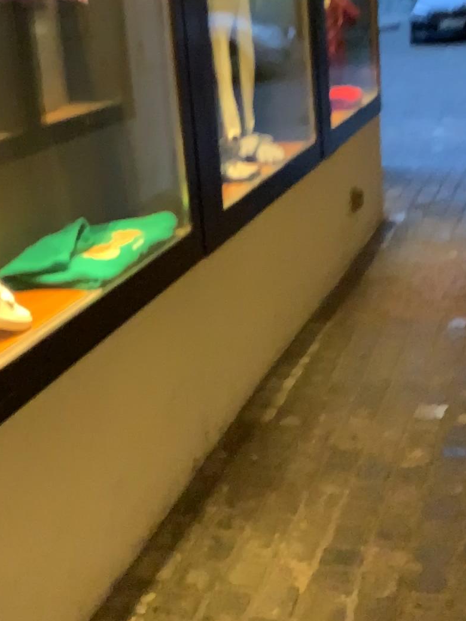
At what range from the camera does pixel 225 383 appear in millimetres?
2918

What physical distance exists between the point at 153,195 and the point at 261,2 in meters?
1.42

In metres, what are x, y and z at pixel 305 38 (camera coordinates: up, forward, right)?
(1.07, 3.65, 0.29)

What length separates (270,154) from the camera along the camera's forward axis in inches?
140

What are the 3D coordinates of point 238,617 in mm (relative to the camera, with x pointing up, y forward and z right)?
(-641, 2096, 12)

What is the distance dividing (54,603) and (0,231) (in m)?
0.80

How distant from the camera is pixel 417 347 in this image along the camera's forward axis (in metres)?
3.52

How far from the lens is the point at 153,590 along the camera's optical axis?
2.23 m

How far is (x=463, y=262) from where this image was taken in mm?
4386

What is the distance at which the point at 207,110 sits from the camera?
8.44ft

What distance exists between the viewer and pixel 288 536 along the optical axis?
2.38m

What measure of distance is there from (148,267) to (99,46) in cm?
60

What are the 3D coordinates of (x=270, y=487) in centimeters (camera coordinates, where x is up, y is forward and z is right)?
(-47, 263, 10)

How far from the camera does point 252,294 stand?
10.3ft

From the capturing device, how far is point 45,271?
2170 mm
